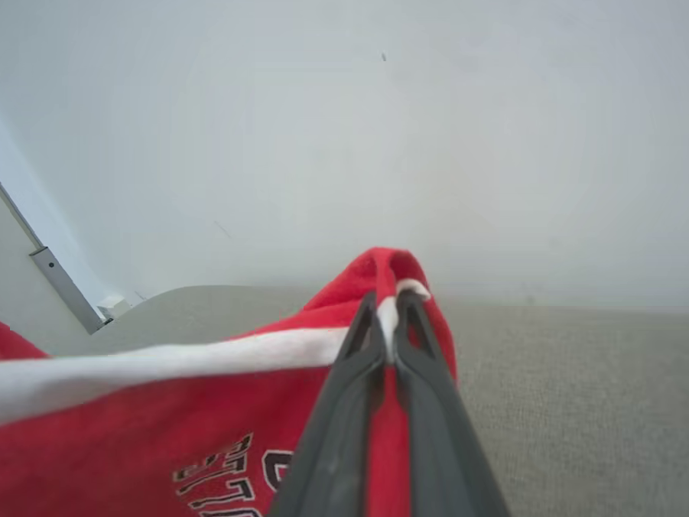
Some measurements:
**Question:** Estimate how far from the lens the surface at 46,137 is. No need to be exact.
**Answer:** Approx. 0.75 m.

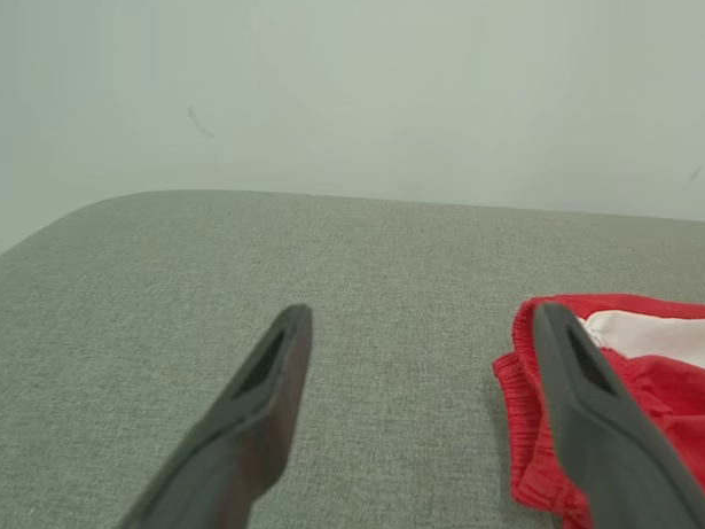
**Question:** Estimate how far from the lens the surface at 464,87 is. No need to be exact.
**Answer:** Approx. 0.55 m.

